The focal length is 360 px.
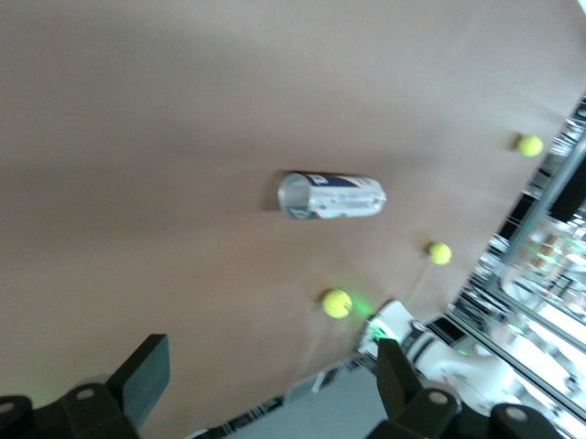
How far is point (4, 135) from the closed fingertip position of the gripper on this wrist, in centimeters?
34.5

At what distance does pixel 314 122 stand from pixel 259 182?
0.131 metres

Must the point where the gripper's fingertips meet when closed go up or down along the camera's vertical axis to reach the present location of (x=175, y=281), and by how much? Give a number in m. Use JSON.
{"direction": "down", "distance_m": 0.028}

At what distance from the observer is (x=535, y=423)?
0.304 feet

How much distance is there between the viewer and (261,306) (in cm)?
73.2

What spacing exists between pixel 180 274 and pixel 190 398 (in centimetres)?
34.7

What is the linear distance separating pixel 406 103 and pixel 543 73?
0.625 m

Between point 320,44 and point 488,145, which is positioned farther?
point 488,145

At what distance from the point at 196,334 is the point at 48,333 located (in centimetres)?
24.2

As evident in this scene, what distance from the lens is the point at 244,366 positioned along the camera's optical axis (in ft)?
2.654

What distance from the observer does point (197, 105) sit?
1.422 feet

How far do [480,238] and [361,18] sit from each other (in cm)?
119.0

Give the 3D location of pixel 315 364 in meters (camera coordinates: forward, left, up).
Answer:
(1.053, -0.058, -0.420)

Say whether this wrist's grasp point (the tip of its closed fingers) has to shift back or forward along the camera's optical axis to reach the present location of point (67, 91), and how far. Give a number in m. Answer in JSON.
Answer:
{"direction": "forward", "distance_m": 0.181}

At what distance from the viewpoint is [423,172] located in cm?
86.9

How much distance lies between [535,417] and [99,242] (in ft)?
1.538

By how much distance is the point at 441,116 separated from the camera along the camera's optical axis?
79.0cm

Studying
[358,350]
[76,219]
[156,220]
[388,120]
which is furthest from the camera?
[358,350]

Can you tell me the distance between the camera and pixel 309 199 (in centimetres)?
55.6

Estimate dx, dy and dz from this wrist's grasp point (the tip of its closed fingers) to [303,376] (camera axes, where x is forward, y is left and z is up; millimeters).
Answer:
(883, -33, -391)

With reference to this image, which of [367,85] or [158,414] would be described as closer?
[367,85]

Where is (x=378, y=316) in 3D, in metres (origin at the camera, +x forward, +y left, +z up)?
(1.140, -0.266, -0.301)

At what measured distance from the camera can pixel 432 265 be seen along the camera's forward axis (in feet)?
4.092

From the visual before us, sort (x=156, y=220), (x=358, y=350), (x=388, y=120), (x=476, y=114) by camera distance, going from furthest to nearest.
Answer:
(x=358, y=350)
(x=476, y=114)
(x=388, y=120)
(x=156, y=220)

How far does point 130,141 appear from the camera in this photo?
40.5 cm

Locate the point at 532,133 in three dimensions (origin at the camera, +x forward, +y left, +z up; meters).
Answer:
(1.207, -0.812, 0.311)
